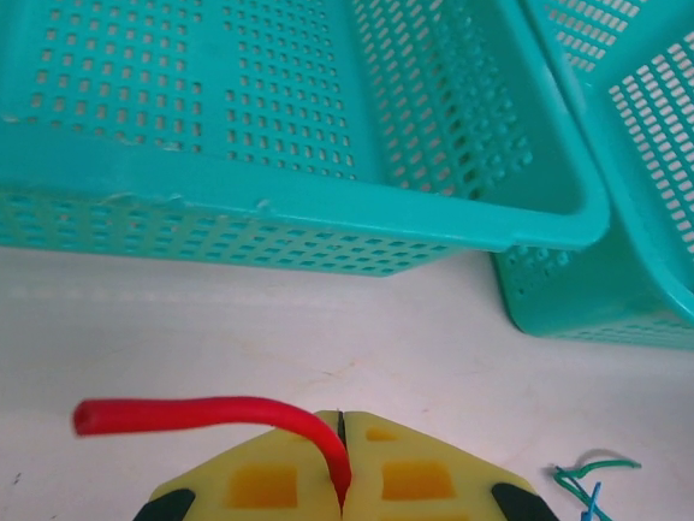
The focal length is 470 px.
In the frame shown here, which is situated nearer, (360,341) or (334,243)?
(334,243)

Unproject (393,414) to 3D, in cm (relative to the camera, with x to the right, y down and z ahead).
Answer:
(2.2, 7.1, 21.8)

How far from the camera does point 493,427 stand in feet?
0.782

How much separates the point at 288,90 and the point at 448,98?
0.097 m

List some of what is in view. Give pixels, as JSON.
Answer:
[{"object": "red cable", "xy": [193, 414]}]

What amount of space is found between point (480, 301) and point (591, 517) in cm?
11.9

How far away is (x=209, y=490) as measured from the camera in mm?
64

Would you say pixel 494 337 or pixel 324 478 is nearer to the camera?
pixel 324 478

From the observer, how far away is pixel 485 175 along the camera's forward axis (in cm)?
22.4

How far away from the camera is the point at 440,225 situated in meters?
0.135

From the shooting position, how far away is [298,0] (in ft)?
1.091

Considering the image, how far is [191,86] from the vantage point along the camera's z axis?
254 millimetres

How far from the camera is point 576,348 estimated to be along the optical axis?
0.958ft

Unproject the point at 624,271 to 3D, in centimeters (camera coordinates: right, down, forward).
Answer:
(11.4, 0.4, 19.5)

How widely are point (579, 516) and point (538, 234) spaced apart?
0.167m

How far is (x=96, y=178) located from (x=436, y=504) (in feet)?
0.285

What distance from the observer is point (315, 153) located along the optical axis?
27.0 centimetres
